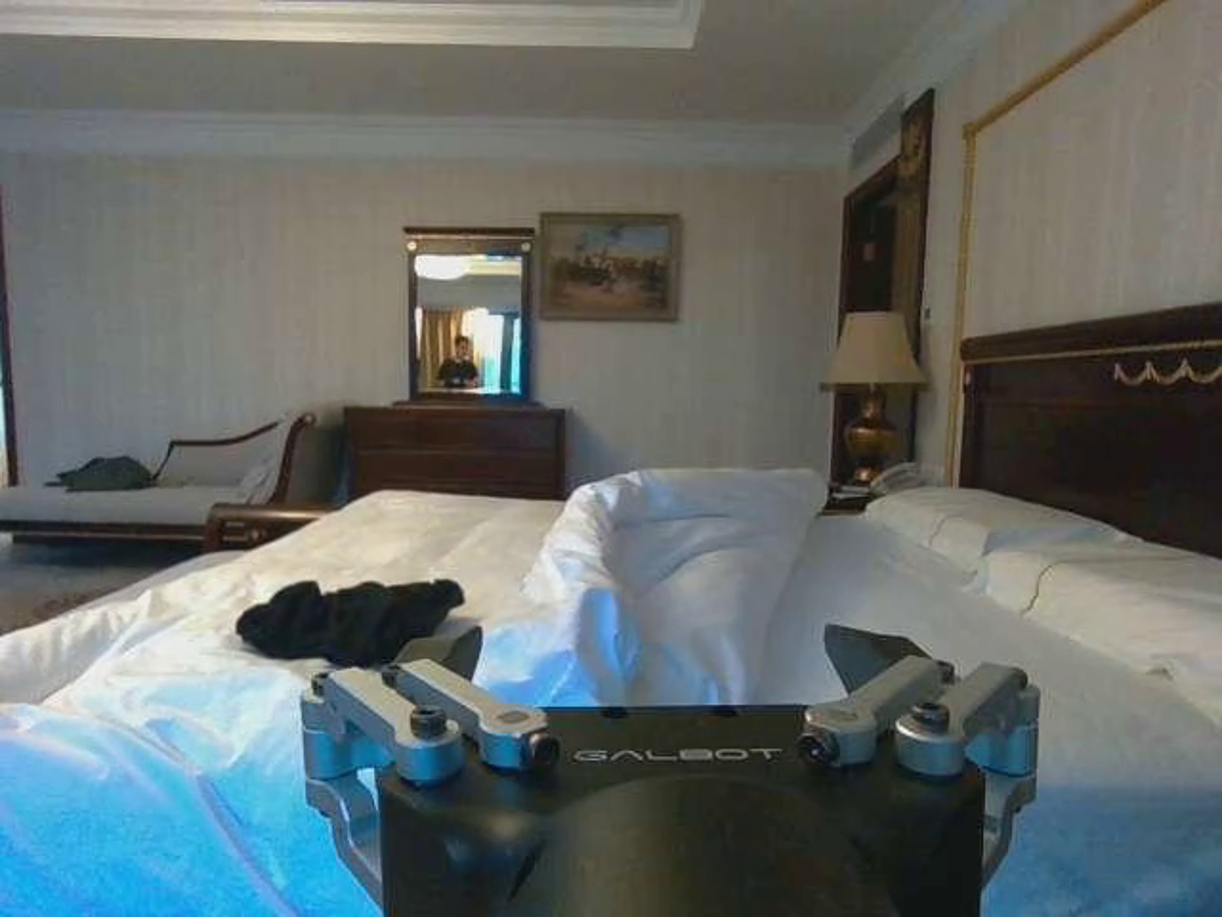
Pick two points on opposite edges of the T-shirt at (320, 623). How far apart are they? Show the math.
Physical span ≈ 28.3 cm
Edges: (235, 625), (441, 622)
Span in the image = √((441 - 235)² + (625 - 622)²) = 206 px
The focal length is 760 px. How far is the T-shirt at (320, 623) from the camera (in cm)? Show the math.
Depth = focal length · physical span / span in the image = 760 · 28.3 / 206 = 104.4 cm
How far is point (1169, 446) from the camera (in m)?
1.698
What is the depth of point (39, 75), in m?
3.687
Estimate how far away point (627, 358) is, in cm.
437.5
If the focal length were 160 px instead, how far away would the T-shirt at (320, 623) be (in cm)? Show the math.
Depth = focal length · physical span / span in the image = 160 · 28.3 / 206 = 22.0 cm
